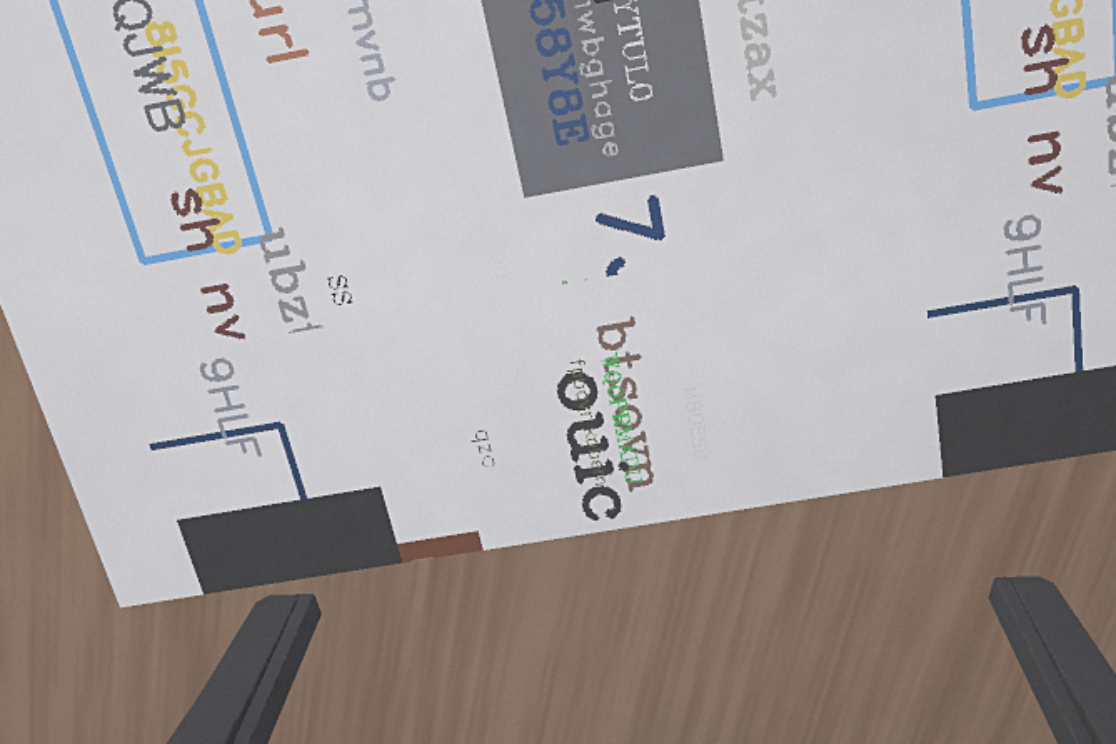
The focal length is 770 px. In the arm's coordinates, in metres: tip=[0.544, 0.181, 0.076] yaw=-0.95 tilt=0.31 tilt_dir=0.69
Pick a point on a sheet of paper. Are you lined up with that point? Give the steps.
Sheet of paper: at (613, 226)
Spot straight below the gripper: (656, 440)
Offset right in the picture ~ -0.009 m
Offset up in the picture ~ 0.052 m
Picture right, in the arm's axes = (cos(yaw), sin(yaw)) = (cos(-0.95), sin(-0.95)) = (0.582, -0.813)
Picture up, in the arm's axes = (-sin(yaw), cos(yaw)) = (0.813, 0.582)
Move = offset right * picture right + offset up * picture up = -0.009 * (0.582, -0.813) + 0.052 * (0.813, 0.582) = (0.037, 0.038) m
Goal = tip + move = (0.544, 0.181) + (0.037, 0.038) = (0.581, 0.219) m
Length of the move = sqrt(0.037**2 + 0.038**2) = 0.053 m
Lined up (within 0.02 m)? 0.053 >= 0.02, so no
